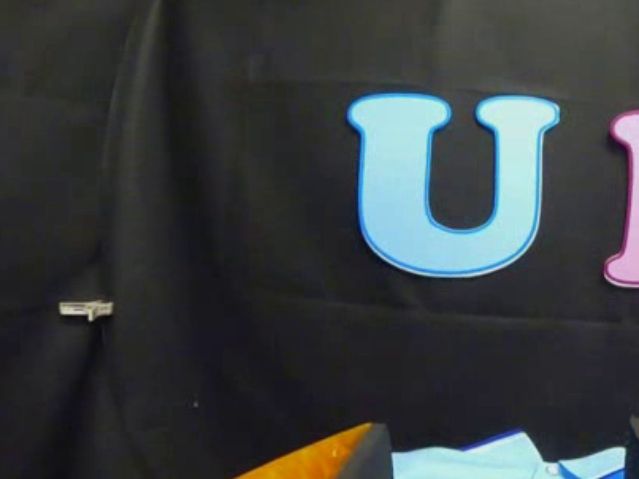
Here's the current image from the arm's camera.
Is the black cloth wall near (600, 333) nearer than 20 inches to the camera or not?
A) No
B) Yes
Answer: A) No
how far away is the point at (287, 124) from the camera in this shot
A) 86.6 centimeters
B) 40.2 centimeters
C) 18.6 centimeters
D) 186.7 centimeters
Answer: A) 86.6 centimeters
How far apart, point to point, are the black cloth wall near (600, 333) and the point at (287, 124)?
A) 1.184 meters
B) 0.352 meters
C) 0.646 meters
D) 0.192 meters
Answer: C) 0.646 meters
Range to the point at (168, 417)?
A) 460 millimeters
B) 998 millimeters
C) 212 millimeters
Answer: B) 998 millimeters
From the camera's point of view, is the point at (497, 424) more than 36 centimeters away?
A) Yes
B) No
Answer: A) Yes
